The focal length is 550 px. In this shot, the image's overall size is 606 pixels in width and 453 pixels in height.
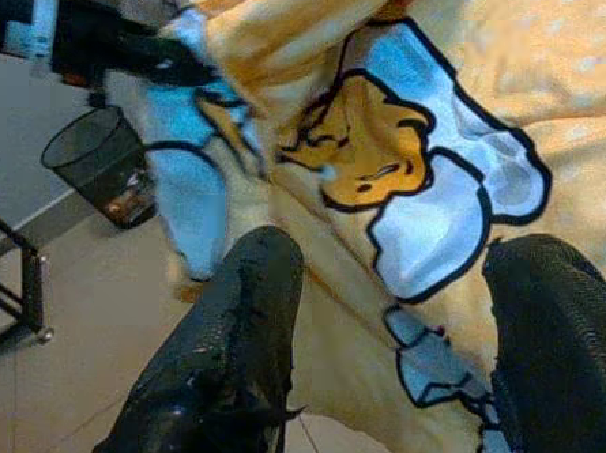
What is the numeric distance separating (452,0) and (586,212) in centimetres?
19.7

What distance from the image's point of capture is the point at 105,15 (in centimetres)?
36.7

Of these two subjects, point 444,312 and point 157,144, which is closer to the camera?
point 444,312

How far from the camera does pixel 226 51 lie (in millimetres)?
383

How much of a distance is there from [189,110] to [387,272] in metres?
0.191

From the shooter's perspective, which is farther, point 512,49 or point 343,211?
point 343,211

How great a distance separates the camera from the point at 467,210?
295 millimetres

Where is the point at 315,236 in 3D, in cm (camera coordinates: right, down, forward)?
(0.9, 0.7, 41.2)

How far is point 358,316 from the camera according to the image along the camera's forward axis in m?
0.401

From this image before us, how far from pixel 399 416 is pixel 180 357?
37.5cm

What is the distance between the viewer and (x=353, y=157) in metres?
0.400

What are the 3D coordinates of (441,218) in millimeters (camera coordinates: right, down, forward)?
(79, -5, 307)

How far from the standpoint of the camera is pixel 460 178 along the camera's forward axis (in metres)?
0.308

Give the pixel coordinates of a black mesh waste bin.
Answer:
[104,162]

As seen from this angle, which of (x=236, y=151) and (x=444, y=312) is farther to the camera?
(x=236, y=151)

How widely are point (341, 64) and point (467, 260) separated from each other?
0.213 meters

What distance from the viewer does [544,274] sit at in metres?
0.080

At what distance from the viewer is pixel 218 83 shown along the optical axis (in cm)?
40.5
